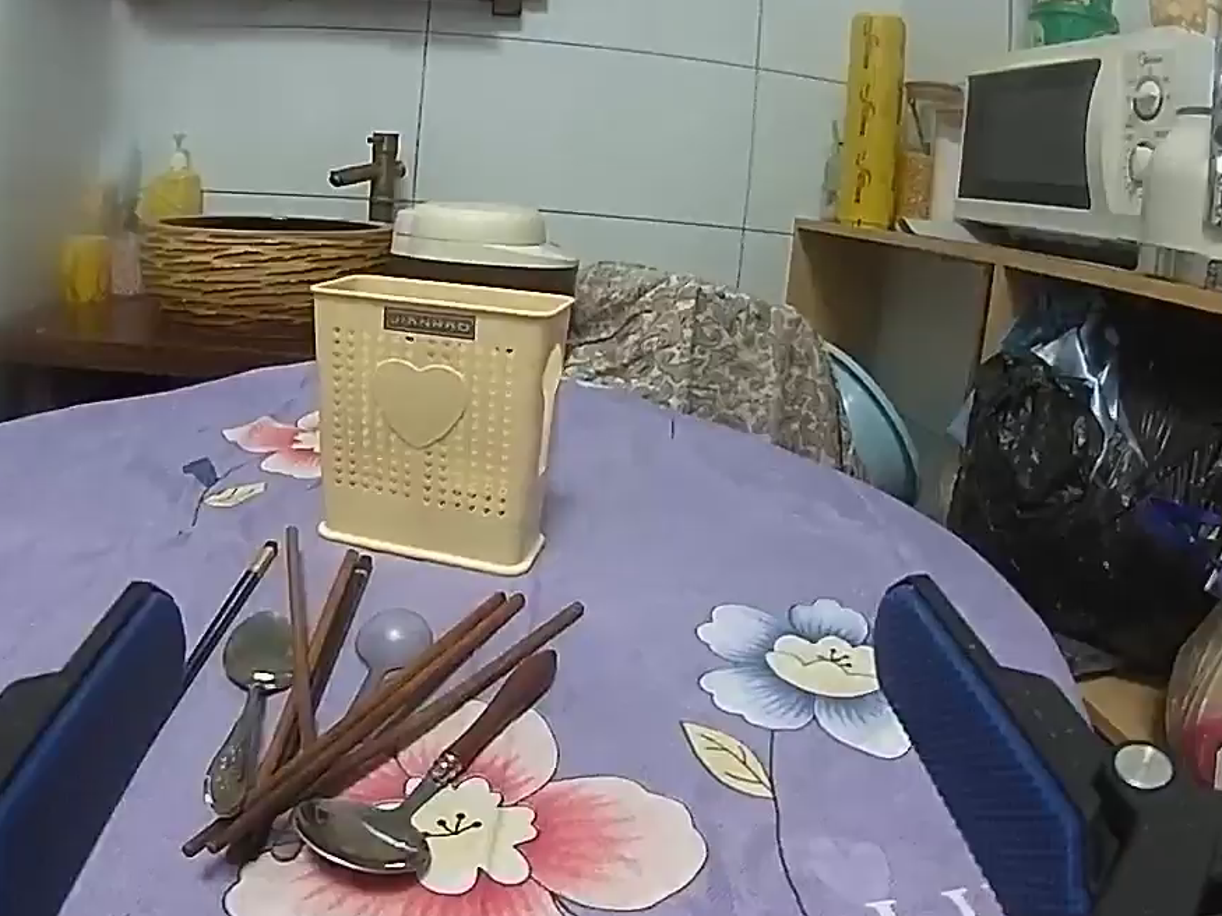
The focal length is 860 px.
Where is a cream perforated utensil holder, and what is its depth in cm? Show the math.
Location: (439, 380)
Opposite edges: (320, 408), (550, 436)
Span in the image = √((550 − 320)² + (436 − 408)²) = 232 px
Physical span ≈ 13.5 cm
Distance = focal length × physical span / span in the image = 860 × 13.5 / 232 = 50.0 cm
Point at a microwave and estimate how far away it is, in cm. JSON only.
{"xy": [1059, 129], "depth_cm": 89.4}
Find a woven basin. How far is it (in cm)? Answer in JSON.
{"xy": [214, 267], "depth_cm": 103.4}
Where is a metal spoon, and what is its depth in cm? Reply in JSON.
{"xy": [376, 841], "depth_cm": 24.2}
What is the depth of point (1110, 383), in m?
0.723
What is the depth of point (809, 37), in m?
1.469
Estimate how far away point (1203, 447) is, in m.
0.604
